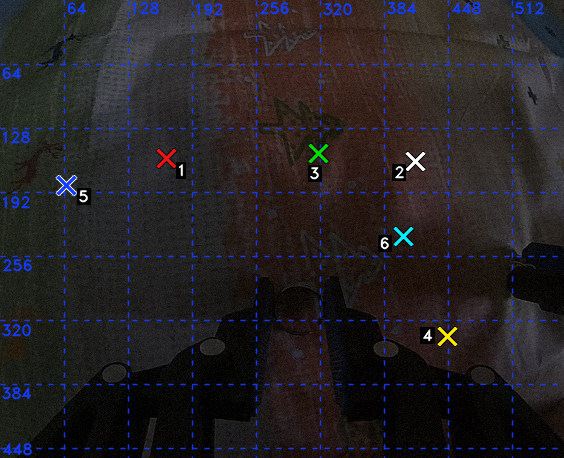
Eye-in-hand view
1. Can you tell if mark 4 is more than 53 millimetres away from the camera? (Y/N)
Y
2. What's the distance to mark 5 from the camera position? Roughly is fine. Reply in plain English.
125 millimetres from the camera.
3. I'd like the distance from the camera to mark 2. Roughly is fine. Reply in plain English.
I'd estimate 151 millimetres.
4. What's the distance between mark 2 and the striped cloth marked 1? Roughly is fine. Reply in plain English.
121 millimetres or so.
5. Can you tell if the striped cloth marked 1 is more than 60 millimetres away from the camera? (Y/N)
Y
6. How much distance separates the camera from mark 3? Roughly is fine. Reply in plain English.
It's roughly 146 millimetres from the lens.
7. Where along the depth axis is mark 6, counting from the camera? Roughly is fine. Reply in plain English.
139 millimetres, roughly.
